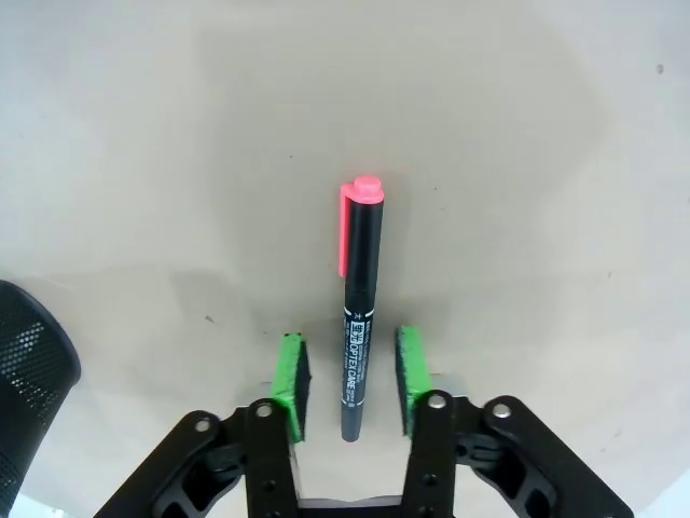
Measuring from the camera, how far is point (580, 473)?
7.0 cm

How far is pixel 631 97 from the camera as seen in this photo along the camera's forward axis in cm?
9.6

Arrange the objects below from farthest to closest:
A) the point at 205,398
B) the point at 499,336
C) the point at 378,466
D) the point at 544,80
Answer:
the point at 378,466
the point at 205,398
the point at 499,336
the point at 544,80

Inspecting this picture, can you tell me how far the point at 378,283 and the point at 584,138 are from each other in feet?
0.287

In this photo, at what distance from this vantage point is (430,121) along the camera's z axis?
4.21 inches

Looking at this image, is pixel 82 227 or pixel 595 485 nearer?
pixel 595 485

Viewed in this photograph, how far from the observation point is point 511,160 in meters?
0.112

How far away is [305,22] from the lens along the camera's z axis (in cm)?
9.2

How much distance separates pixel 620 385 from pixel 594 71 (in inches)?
6.68

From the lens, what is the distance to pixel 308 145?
0.112 meters

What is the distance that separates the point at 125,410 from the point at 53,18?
19.9 cm

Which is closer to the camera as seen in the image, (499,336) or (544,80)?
(544,80)

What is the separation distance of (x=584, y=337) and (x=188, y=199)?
0.567ft

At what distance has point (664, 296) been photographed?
0.461ft

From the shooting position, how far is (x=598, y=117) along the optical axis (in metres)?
0.101

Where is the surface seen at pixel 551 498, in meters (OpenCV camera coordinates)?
(0.046, 0.052, 0.069)

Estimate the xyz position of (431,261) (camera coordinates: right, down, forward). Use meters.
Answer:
(0.030, -0.002, 0.133)
